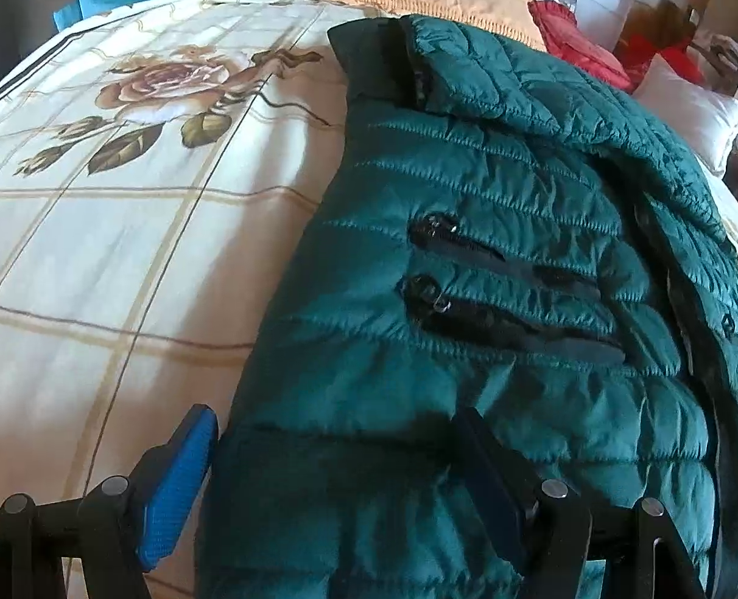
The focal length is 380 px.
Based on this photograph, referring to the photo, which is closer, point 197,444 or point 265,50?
point 197,444

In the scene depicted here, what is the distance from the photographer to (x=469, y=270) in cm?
16.2

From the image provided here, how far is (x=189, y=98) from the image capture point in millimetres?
268

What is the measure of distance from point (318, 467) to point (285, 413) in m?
0.02

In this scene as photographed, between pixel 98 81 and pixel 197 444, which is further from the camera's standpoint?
pixel 98 81

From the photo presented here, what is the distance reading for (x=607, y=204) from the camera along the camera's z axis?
0.719 feet

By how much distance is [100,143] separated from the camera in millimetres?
218

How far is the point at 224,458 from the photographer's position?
0.10 m

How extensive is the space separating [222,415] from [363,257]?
8.4 centimetres

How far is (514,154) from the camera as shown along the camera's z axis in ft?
0.75

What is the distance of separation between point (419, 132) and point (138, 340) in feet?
0.65

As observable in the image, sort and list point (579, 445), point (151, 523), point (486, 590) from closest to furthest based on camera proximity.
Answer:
1. point (151, 523)
2. point (486, 590)
3. point (579, 445)

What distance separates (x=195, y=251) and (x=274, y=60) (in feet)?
0.93

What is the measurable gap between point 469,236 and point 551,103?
0.16m

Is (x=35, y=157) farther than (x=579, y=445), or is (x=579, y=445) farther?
(x=35, y=157)

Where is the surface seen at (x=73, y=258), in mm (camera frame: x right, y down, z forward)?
(-159, -25, 157)

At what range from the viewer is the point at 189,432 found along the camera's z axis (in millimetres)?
92

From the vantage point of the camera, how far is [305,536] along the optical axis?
89 mm

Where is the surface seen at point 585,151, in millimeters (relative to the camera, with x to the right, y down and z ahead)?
(180, -122, 254)

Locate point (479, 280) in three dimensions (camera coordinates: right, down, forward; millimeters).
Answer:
(49, -9, 161)

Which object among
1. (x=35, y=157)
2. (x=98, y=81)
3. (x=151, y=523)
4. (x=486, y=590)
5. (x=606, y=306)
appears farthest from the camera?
(x=98, y=81)

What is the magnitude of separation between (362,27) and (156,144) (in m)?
0.23

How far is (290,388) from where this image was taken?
11.5 cm
